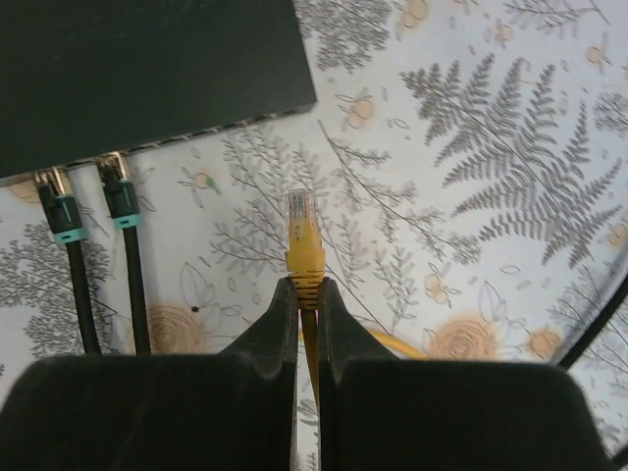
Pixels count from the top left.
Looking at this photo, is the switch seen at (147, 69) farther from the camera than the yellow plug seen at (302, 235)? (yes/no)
Yes
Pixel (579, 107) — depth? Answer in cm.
22.2 centimeters
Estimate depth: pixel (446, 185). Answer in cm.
21.8 centimeters
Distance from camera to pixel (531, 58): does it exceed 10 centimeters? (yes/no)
Yes
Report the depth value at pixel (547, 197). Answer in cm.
22.7 centimeters
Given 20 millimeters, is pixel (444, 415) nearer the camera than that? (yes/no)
No
